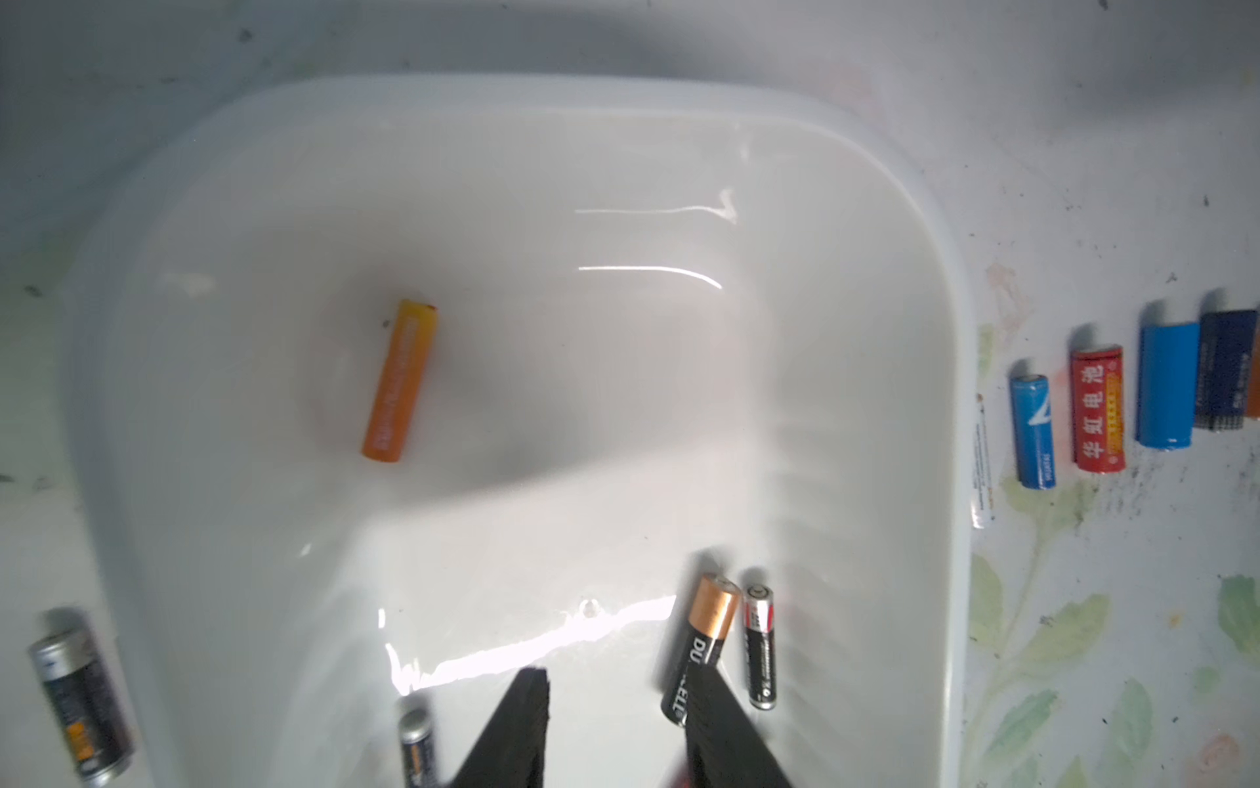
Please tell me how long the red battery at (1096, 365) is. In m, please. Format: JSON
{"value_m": 0.047}
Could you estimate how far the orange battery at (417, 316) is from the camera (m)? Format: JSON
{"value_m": 0.125}
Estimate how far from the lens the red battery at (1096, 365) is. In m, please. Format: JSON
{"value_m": 0.172}
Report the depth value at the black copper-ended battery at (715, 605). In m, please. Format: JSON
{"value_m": 0.153}
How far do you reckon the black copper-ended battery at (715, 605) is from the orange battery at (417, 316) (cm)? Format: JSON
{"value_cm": 12.9}
